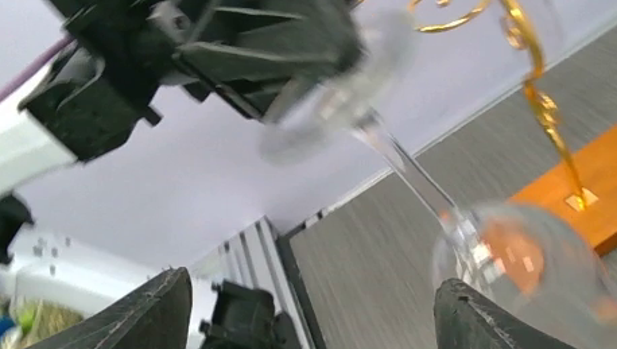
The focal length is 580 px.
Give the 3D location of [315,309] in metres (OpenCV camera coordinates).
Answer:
(0.010, 0.169, 0.719)

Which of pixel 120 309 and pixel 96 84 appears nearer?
pixel 120 309

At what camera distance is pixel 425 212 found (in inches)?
28.83

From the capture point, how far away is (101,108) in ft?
1.199

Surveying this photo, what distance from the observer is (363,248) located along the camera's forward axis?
747mm

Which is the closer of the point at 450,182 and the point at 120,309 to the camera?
the point at 120,309

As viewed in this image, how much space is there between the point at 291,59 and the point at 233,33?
0.159ft

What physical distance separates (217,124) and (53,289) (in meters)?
0.355

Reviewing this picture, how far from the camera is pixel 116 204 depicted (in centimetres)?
83.5

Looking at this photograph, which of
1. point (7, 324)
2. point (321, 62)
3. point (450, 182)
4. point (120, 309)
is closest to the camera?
point (120, 309)

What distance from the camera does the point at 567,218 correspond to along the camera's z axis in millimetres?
586

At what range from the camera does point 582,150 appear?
64.0 cm

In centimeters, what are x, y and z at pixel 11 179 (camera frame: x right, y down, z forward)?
(-22.1, 0.4, 43.7)

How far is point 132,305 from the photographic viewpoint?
0.114m

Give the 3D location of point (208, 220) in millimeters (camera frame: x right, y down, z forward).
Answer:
(-153, 71, 892)

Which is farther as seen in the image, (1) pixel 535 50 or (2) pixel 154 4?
(1) pixel 535 50

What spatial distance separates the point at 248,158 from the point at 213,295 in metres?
0.316

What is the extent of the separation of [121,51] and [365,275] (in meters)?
0.447

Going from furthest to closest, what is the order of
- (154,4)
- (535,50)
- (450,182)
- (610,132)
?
1. (450,182)
2. (610,132)
3. (535,50)
4. (154,4)

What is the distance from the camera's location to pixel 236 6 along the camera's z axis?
0.852 feet

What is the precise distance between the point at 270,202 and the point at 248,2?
2.145ft

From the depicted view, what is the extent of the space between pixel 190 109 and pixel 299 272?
265 millimetres

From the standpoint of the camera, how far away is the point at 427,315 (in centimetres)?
61.6
